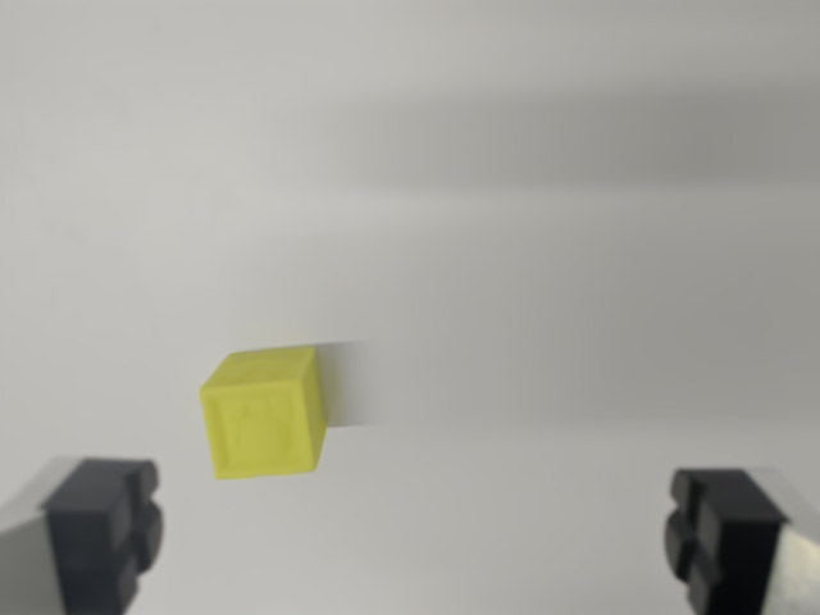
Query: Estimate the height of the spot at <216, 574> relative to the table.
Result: Measured up from the table, the spot at <216, 574> is at 0.0 cm.
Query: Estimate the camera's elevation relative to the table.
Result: The lens's height over the table is 36.9 cm.
